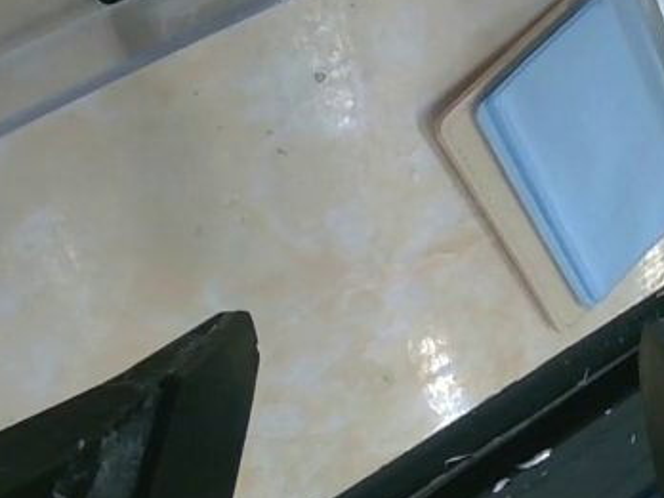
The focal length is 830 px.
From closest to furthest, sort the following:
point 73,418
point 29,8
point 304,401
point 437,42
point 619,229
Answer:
point 73,418 → point 29,8 → point 437,42 → point 304,401 → point 619,229

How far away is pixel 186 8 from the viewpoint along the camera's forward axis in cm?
20.6

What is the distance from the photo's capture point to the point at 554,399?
319 millimetres

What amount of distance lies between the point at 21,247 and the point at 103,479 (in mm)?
135

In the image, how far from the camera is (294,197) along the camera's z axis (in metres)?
0.236

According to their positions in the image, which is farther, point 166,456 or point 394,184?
point 394,184

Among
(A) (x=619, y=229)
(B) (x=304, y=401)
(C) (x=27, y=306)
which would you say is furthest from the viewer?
(A) (x=619, y=229)

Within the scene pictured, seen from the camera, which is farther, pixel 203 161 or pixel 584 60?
pixel 584 60

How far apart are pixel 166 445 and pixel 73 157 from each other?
0.118 m

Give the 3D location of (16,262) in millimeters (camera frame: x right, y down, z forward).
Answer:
(-76, 3, 212)

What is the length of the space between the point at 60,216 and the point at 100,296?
24mm

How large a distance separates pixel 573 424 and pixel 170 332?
0.172 metres

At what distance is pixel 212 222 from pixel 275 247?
2.0 centimetres

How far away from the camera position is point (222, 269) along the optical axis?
23.5 centimetres

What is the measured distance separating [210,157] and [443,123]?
0.070 metres

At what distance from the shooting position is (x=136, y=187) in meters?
0.217

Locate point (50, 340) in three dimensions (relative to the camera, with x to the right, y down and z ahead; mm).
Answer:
(-71, 23, 222)

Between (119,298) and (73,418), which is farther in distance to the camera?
(119,298)

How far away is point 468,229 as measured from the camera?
265mm

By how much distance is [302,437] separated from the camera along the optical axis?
266mm

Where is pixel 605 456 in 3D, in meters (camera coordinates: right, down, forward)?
(0.114, 0.087, 0.333)

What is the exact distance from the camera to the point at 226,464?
135 millimetres

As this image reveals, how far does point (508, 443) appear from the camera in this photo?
0.314m
